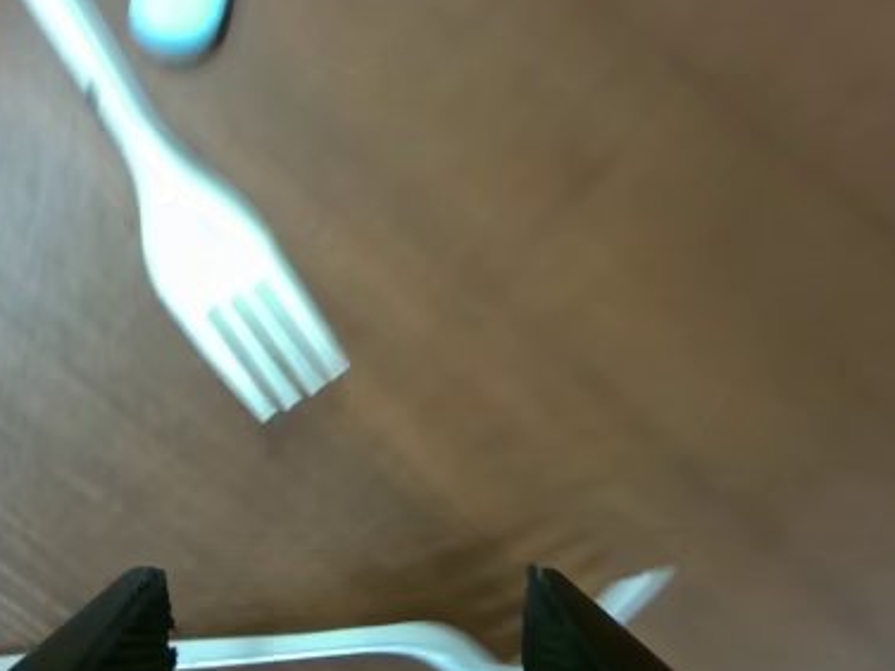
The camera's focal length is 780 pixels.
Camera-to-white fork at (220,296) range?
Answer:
approximately 17.5 cm
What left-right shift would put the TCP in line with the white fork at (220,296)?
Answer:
left: 2.9 cm
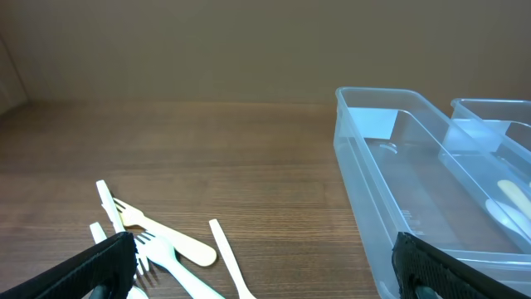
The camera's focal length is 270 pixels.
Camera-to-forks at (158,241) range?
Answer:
approximately 27.7 cm
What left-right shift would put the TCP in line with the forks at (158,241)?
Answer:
left: 11.1 cm
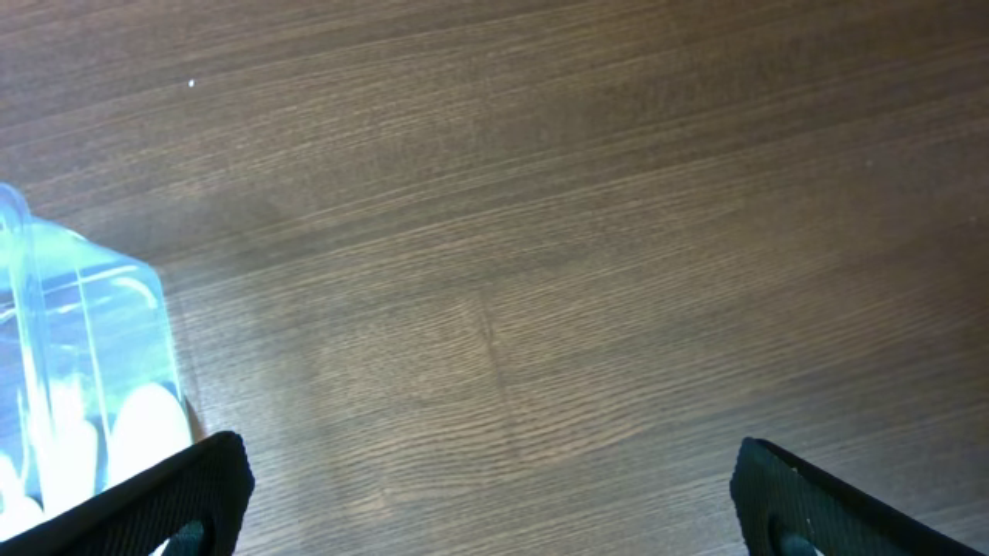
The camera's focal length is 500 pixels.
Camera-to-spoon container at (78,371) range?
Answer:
approximately 27.1 cm
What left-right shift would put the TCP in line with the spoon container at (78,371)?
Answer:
left: 22.6 cm
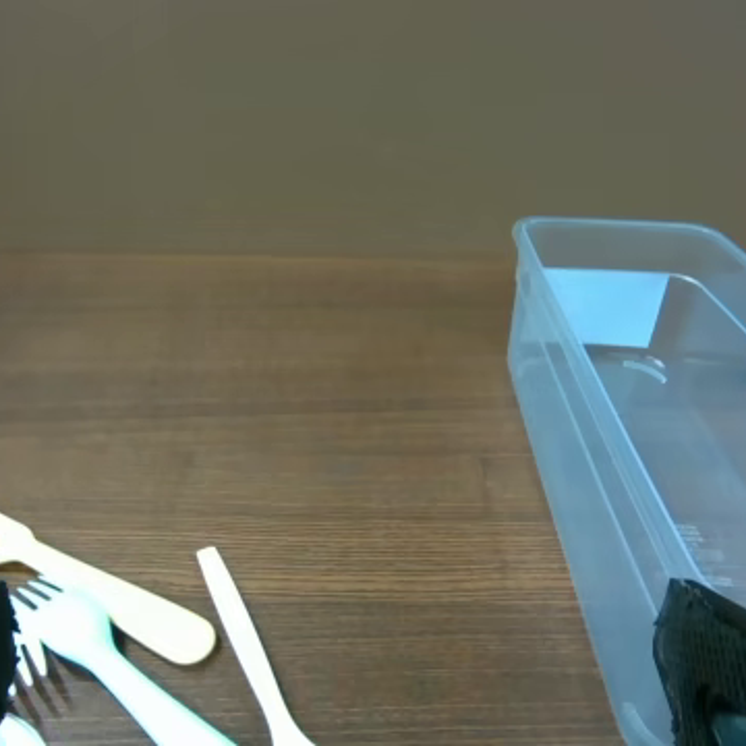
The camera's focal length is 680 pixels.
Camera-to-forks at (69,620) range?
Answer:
approximately 26.8 cm
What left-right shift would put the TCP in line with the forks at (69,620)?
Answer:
left: 10.7 cm
